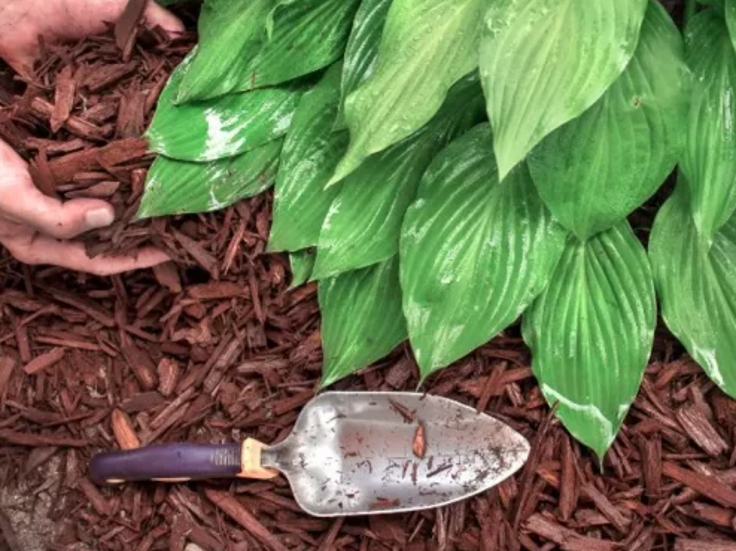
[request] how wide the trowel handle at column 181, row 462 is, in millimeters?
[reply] 26
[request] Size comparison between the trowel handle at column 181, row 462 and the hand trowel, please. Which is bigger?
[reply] hand trowel
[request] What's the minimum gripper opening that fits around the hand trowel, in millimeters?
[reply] 85
